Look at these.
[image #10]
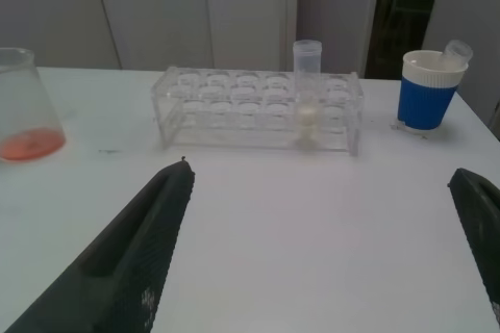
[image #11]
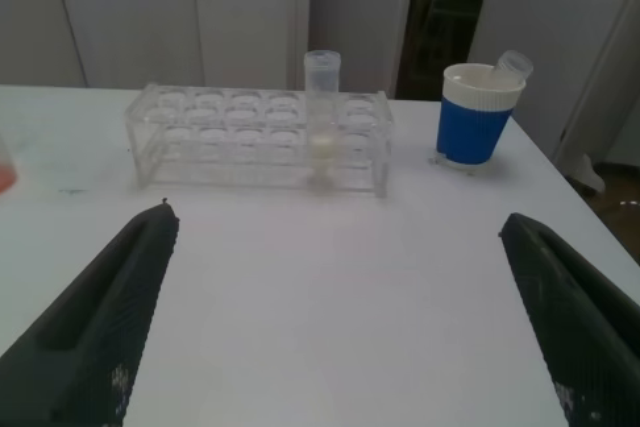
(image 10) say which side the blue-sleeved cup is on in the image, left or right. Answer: right
